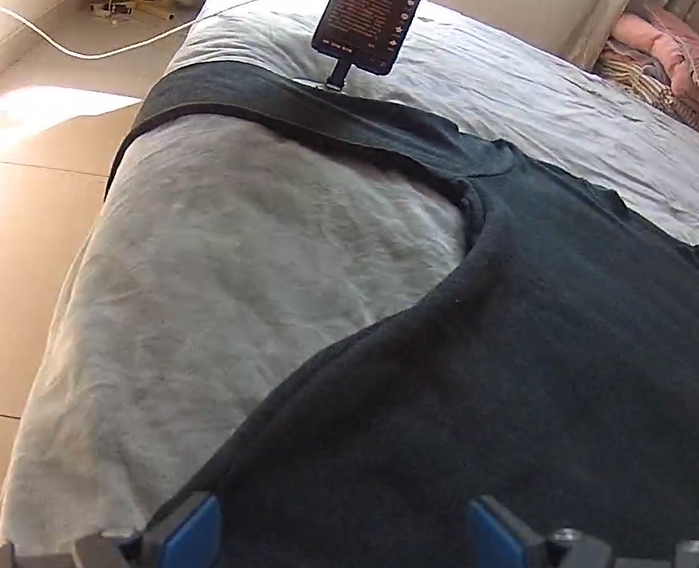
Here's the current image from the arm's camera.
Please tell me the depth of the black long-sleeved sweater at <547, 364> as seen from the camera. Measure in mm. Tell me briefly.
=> 296 millimetres.
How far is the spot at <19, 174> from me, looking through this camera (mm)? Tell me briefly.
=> Looks like 1003 millimetres.
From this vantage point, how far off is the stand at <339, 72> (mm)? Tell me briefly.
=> Around 543 millimetres.
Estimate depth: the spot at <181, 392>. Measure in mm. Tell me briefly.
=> Depth: 191 millimetres.
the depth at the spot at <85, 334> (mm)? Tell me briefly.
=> Its depth is about 208 millimetres.
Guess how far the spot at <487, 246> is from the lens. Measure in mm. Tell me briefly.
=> Maybe 356 millimetres.
